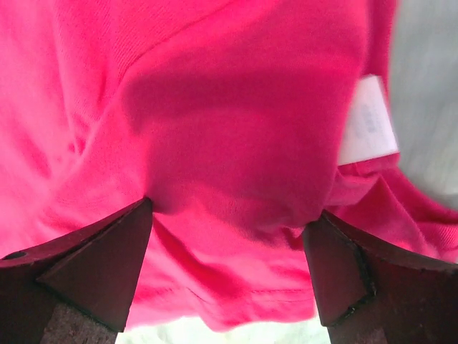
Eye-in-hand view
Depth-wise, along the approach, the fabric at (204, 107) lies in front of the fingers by 0.7 inches.
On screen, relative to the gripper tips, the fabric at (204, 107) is higher.
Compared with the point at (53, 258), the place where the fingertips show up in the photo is higher.
